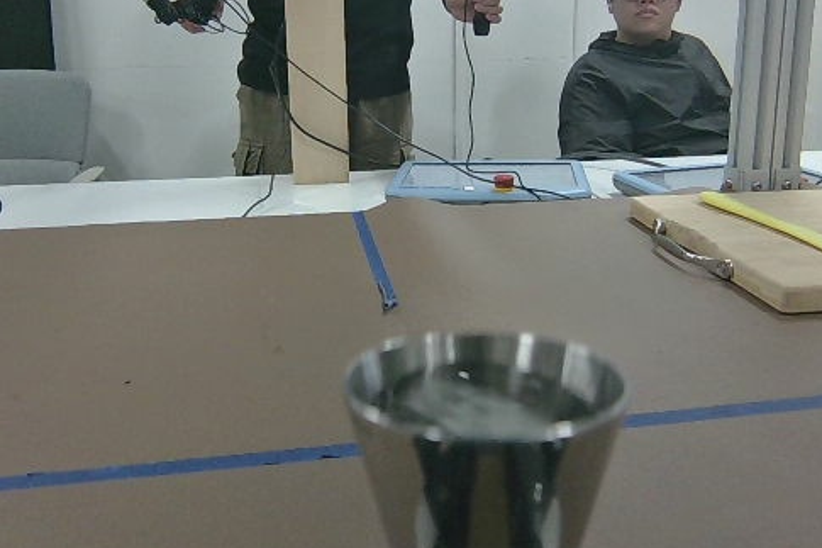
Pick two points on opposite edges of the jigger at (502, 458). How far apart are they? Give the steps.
Physical span ≈ 5.7 cm
Edge pixels: (363, 458), (607, 458)
Span in pixels = 607 - 363 = 244 px
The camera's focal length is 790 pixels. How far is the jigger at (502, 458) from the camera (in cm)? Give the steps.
Distance = focal length · physical span / span in pixels = 790 · 5.7 / 244 = 18.5 cm
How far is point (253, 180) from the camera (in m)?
1.35
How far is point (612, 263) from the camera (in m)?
0.57
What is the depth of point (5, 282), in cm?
54.7
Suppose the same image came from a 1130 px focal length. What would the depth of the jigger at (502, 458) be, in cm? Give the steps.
Distance = focal length · physical span / span in pixels = 1130 · 5.7 / 244 = 26.4 cm
